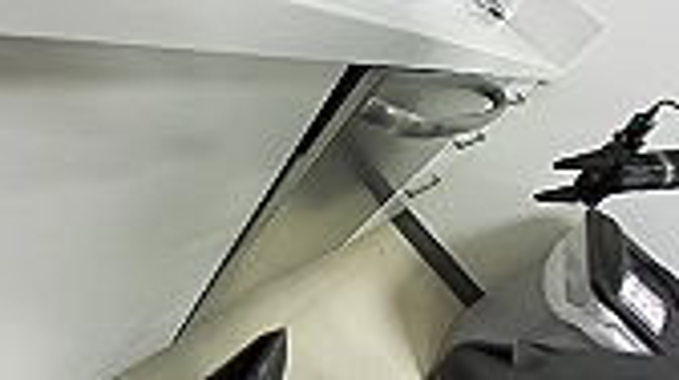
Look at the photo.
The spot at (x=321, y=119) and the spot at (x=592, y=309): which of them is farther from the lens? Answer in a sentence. The spot at (x=592, y=309) is farther.
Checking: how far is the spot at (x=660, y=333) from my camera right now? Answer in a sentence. I'd estimate 75.7 centimetres.
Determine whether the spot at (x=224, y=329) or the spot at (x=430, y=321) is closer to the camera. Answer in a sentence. That's the spot at (x=224, y=329).
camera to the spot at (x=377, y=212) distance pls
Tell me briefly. About 125.0 centimetres.
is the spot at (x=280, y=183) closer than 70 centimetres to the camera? yes
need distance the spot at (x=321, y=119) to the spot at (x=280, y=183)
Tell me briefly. About 11.4 centimetres.
